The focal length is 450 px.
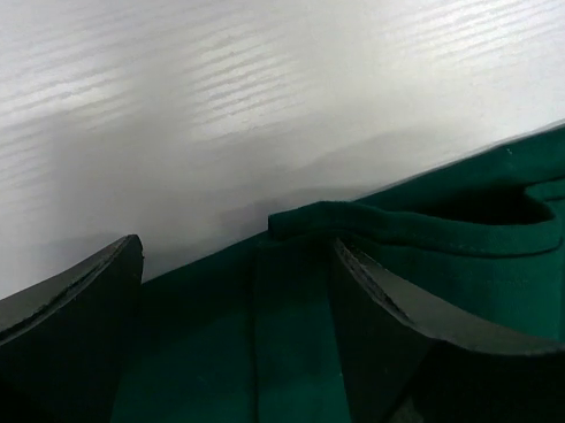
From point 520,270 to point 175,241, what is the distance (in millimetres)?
112

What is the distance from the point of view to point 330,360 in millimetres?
163

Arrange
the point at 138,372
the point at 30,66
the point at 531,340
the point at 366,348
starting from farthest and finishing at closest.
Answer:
1. the point at 138,372
2. the point at 30,66
3. the point at 366,348
4. the point at 531,340

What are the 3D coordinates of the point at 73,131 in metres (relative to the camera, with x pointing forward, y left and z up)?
(0.137, 0.066, 0.025)

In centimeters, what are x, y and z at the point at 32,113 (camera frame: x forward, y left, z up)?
(13.2, 7.7, 3.0)

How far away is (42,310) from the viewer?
3.25 inches

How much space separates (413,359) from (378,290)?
26 millimetres

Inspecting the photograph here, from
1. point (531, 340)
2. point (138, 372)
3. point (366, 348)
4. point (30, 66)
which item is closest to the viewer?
point (531, 340)

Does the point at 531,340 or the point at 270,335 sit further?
the point at 270,335

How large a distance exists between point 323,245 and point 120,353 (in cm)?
7.2

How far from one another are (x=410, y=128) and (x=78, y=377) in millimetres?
131

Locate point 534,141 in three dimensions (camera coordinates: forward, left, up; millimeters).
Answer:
(173, -94, 26)

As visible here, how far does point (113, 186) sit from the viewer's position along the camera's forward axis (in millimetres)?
144

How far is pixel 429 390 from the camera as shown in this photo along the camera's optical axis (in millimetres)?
68

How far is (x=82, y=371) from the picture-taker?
98mm

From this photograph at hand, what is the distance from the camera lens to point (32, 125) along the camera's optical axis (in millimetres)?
133

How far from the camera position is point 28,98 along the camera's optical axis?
131mm

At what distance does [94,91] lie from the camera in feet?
0.444

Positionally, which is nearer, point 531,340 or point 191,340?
point 531,340

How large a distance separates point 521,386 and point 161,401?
0.443ft

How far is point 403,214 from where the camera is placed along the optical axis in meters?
0.148

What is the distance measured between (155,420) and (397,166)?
124 millimetres

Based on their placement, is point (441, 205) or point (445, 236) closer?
point (445, 236)
